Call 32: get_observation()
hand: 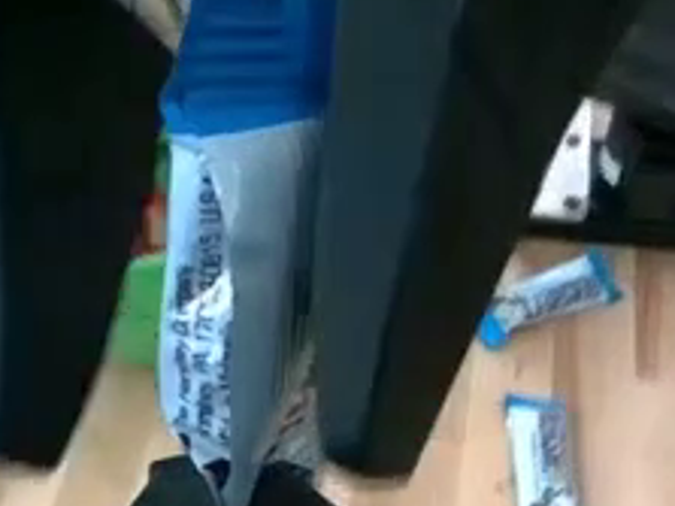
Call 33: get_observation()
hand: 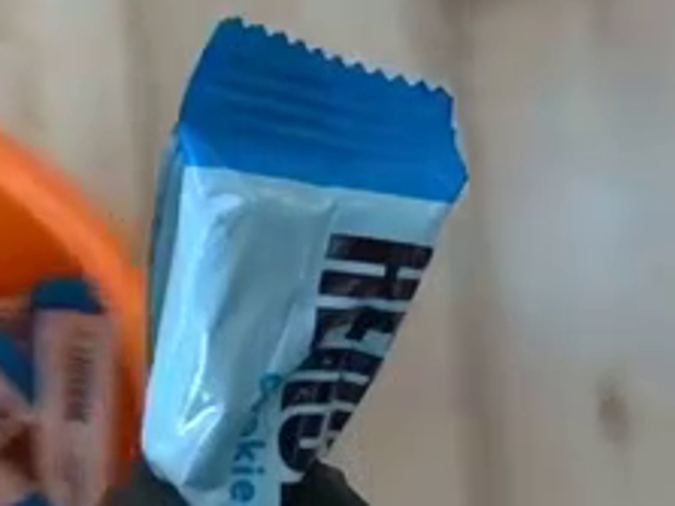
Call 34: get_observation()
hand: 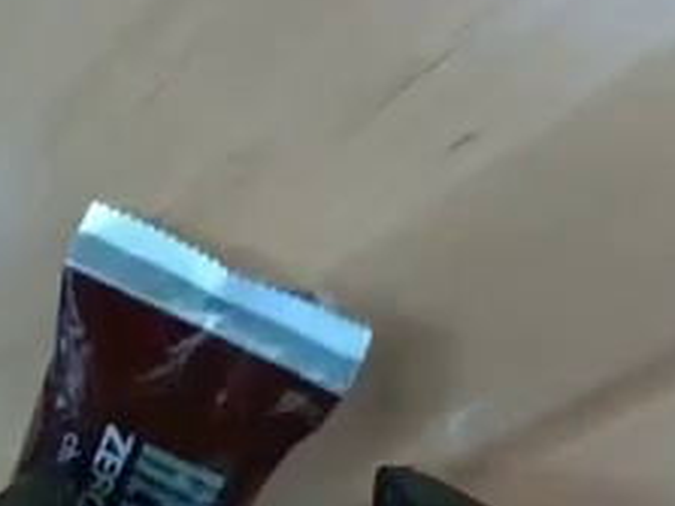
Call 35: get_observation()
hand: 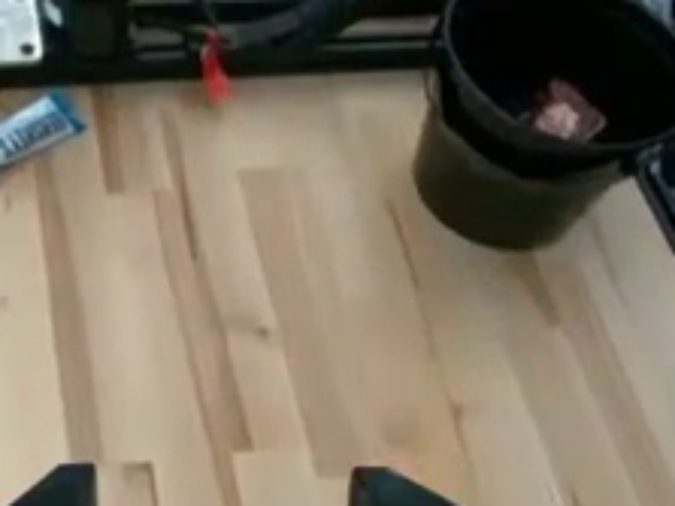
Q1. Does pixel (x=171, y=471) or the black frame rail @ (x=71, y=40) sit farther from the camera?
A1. black frame rail @ (x=71, y=40)

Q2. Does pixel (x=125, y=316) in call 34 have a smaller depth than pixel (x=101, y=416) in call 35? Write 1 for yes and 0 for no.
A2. 1

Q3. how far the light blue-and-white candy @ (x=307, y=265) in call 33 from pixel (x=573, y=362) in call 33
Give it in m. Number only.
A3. 0.260

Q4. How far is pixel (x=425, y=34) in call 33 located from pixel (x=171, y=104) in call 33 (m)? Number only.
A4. 0.085

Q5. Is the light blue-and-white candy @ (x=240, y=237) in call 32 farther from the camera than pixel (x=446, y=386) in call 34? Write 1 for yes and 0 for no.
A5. 0

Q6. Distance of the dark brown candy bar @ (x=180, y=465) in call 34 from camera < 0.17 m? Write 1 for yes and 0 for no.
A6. 1

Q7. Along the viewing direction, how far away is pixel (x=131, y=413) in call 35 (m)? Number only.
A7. 0.524

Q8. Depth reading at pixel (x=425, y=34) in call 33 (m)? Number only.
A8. 0.335

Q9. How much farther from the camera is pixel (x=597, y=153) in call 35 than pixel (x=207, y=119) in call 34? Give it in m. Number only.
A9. 0.477

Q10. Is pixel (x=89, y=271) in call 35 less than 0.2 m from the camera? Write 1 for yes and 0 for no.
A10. 0

